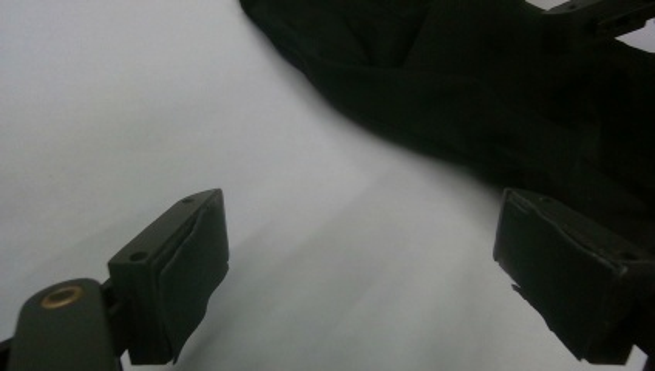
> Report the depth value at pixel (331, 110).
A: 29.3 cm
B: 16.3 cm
B: 16.3 cm
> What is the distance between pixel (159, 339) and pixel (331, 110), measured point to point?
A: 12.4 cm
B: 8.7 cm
A: 12.4 cm
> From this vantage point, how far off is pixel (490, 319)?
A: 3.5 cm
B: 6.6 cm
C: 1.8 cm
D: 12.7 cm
D: 12.7 cm
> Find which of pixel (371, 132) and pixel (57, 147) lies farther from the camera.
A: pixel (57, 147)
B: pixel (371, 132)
B: pixel (371, 132)
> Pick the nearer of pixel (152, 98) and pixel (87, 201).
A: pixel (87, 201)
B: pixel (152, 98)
A: pixel (87, 201)
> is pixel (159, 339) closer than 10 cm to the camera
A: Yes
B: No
A: Yes
